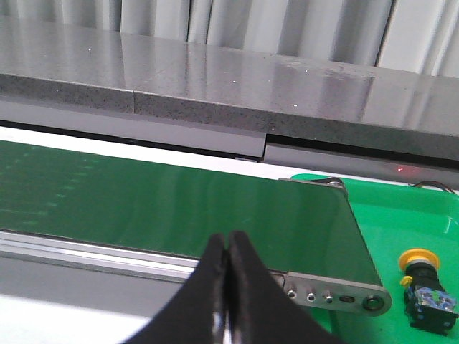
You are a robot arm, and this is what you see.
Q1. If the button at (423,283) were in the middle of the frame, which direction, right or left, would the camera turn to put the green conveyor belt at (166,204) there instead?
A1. left

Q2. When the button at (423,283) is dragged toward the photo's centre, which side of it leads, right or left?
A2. left

